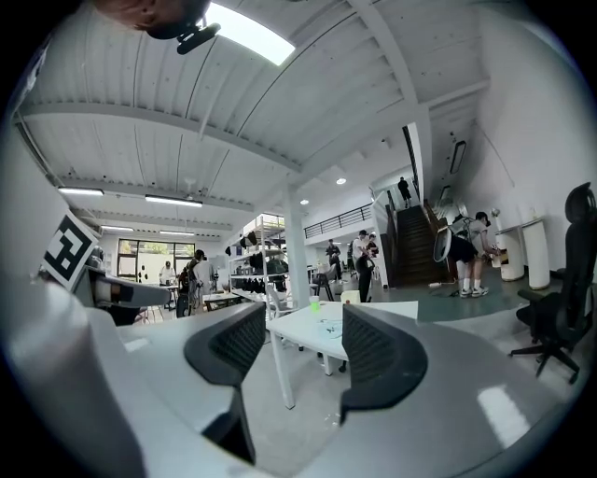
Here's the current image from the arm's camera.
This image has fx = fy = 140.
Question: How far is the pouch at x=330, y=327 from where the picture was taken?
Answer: around 55.5 cm

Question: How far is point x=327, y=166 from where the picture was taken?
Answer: around 209.2 cm

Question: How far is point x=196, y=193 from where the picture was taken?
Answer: around 264.5 cm

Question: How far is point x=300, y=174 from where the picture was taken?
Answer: around 235.5 cm

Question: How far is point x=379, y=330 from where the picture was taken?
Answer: around 5.4 cm

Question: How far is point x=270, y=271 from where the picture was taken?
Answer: around 219.7 cm

